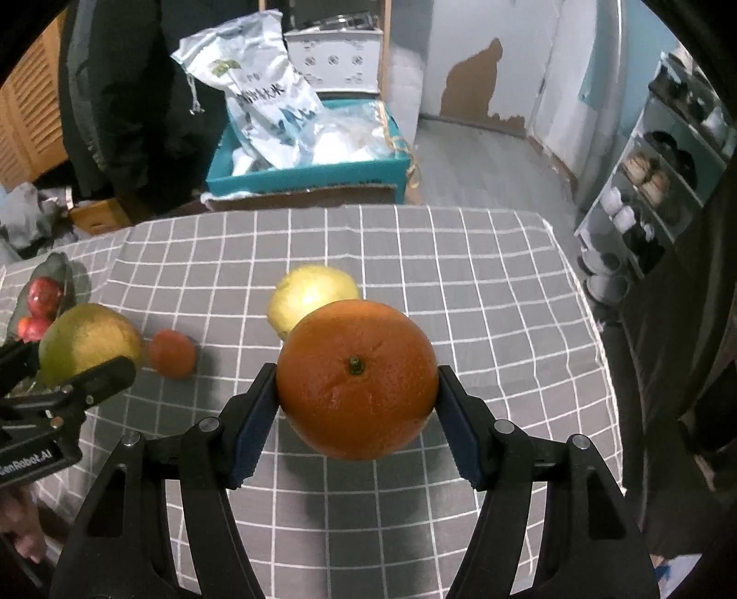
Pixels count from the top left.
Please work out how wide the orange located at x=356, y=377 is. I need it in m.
Maybe 0.059 m.
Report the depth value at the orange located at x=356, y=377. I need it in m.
The orange located at x=356, y=377 sits about 0.088 m away.
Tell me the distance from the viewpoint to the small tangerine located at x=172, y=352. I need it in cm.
The small tangerine located at x=172, y=352 sits about 20.8 cm away.
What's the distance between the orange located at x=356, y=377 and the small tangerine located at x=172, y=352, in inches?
Looks like 7.9 in.
